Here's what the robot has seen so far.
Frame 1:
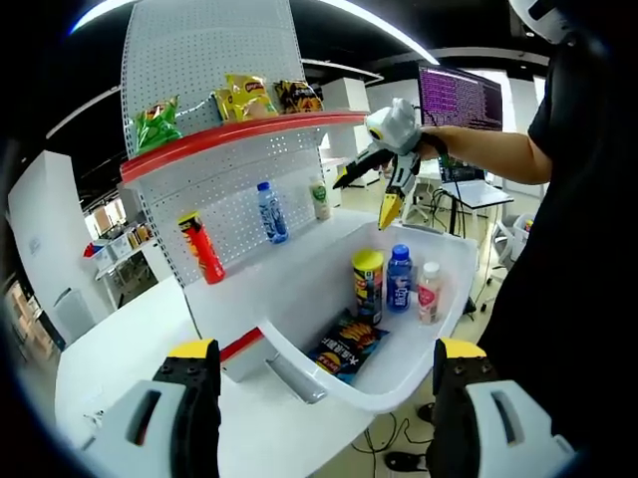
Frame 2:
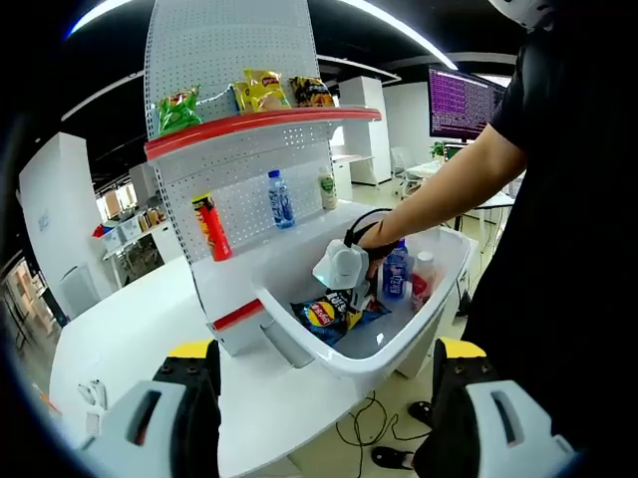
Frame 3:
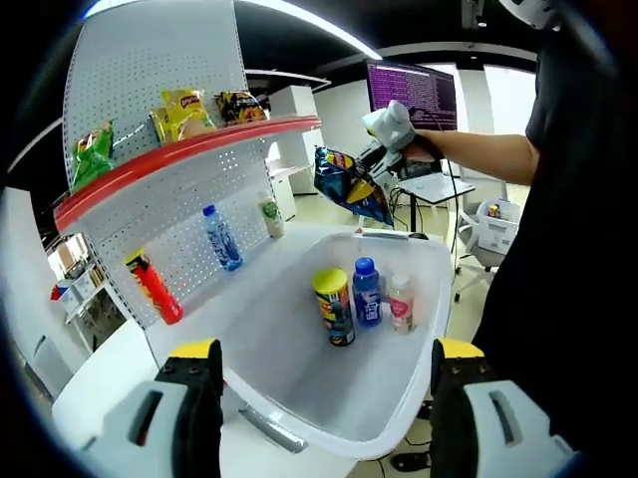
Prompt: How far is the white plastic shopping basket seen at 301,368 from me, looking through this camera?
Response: 0.434 metres

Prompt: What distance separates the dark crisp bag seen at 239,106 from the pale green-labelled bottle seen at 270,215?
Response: 0.393 metres

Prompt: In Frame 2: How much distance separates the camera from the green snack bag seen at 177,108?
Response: 0.302 metres

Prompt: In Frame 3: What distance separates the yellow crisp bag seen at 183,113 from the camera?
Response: 0.317 metres

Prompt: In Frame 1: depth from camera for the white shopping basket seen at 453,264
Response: 0.425 metres

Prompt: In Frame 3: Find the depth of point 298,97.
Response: 3.696 metres

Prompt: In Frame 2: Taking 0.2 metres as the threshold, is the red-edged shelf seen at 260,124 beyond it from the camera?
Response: Yep

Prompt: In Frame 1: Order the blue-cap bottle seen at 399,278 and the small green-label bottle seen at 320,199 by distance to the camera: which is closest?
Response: The blue-cap bottle

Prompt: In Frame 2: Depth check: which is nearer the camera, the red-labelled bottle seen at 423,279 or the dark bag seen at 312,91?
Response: The red-labelled bottle

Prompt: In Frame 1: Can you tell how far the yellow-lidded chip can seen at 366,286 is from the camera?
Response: 0.455 metres

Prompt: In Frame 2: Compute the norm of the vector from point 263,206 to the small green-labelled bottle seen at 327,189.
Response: 0.260 metres

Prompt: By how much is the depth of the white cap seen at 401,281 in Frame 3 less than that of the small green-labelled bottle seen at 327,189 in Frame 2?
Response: 0.409 metres

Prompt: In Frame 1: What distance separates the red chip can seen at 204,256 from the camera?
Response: 0.508 metres

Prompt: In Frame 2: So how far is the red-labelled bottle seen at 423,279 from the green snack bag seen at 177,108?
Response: 0.694 metres

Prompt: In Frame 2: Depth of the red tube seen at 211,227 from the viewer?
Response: 0.546 metres

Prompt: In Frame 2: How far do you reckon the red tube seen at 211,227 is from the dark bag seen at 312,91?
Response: 0.571 metres

